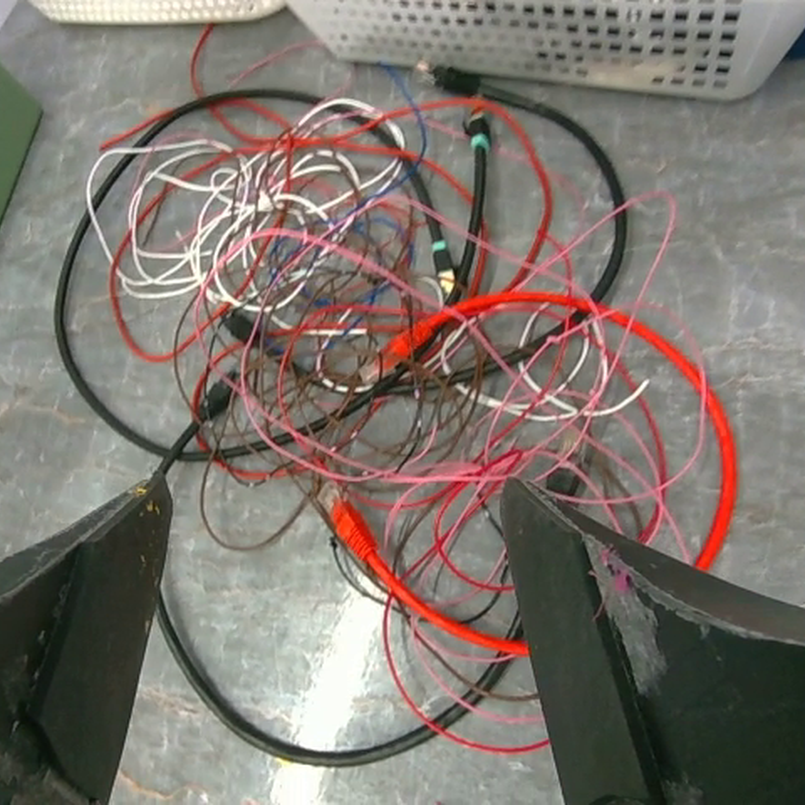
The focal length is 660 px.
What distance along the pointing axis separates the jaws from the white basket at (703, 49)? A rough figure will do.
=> Around 26 cm forward.
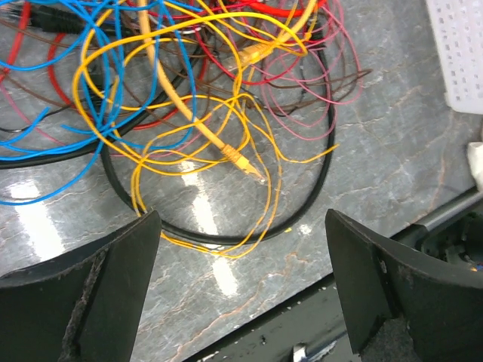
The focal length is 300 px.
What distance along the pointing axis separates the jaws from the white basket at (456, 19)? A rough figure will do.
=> Around 26 cm forward.
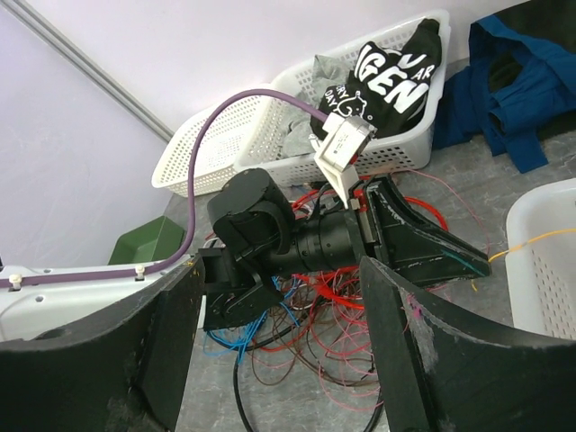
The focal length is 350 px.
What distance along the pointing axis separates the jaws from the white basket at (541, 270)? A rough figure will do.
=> Around 7 cm forward.
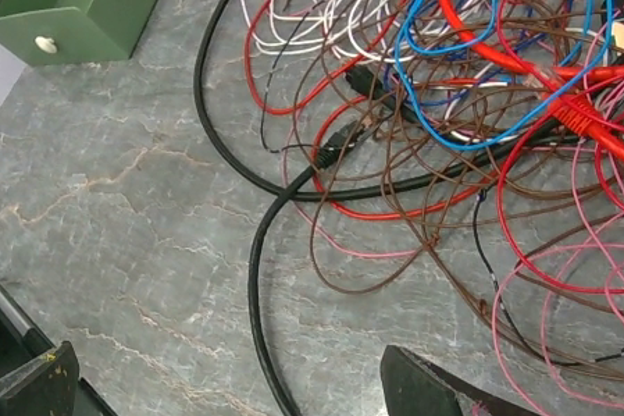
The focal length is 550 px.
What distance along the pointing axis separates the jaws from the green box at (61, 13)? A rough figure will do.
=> Around 41 cm forward.
